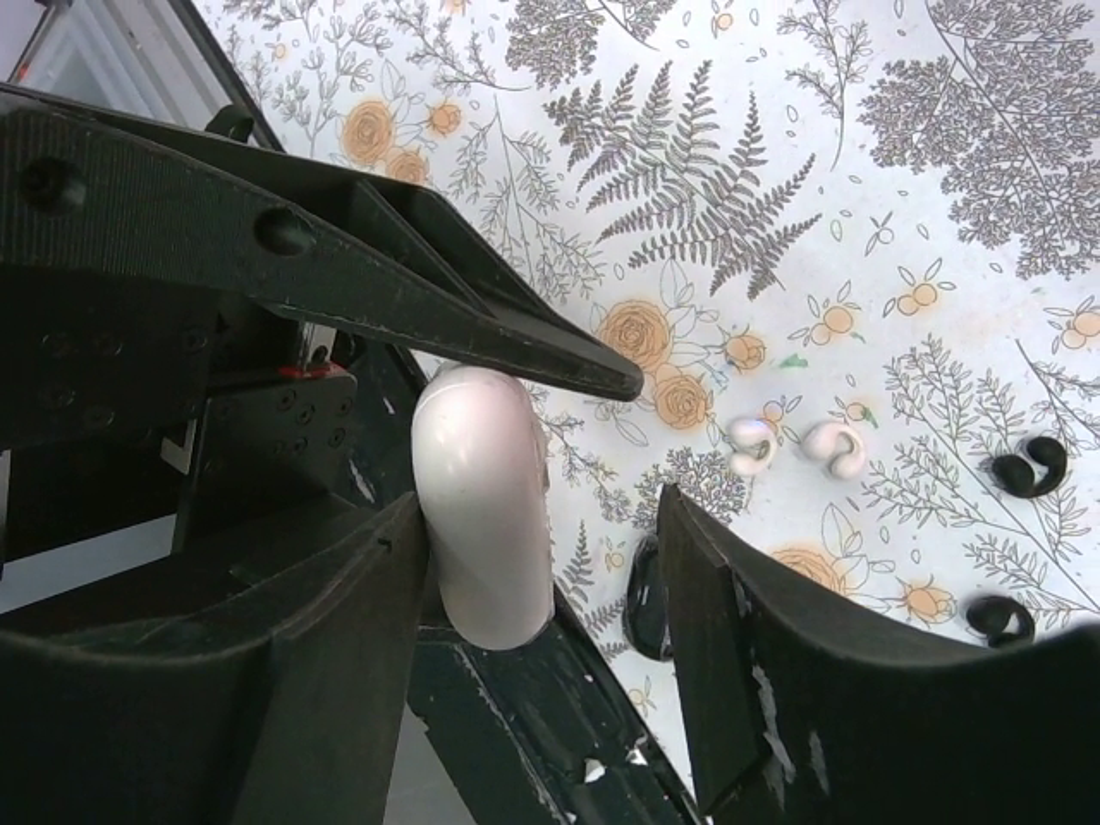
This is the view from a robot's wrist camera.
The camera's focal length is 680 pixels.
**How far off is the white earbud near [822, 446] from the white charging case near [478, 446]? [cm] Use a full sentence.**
The real-world distance between the white charging case near [478, 446] and the white earbud near [822, 446] is approximately 22.7 centimeters.

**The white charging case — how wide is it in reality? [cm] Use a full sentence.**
The width of the white charging case is 2.6 centimeters.

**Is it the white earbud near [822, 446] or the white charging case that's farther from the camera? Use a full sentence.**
Of the pair the white earbud near [822, 446] and the white charging case, the one farther out is the white earbud.

